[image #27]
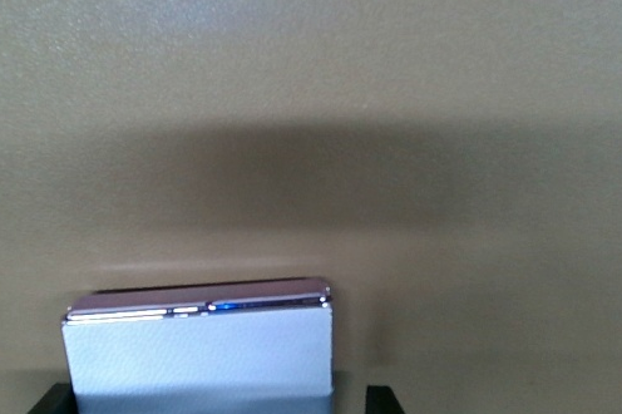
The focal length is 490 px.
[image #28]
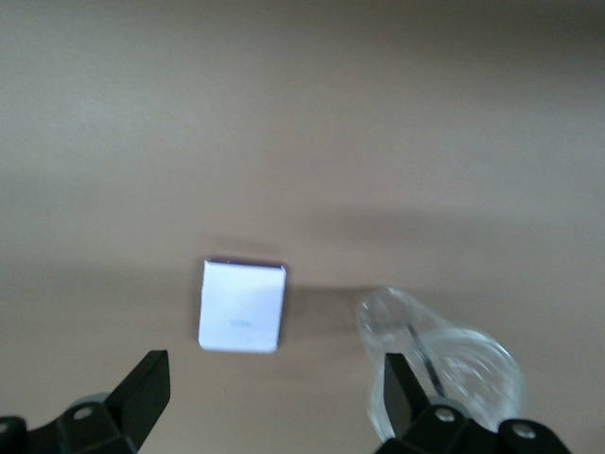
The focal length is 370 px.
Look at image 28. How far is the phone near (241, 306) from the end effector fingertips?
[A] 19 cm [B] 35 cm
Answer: [A] 19 cm
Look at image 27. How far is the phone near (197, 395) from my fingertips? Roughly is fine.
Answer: 3 cm.
